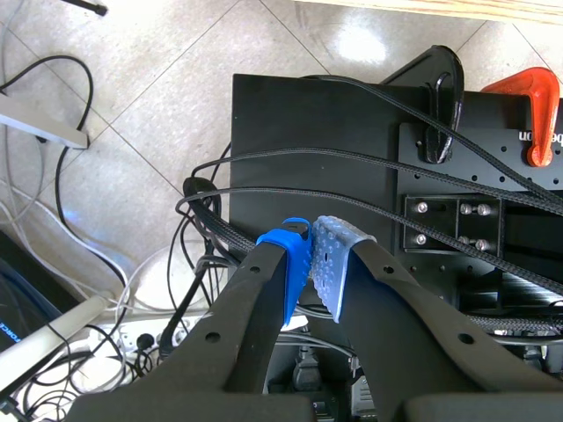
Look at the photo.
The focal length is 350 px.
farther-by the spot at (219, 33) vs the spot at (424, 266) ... 0.48 metres
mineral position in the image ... not found
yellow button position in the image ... not in the image
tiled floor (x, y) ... (133, 105)
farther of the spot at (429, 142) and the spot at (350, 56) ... the spot at (350, 56)
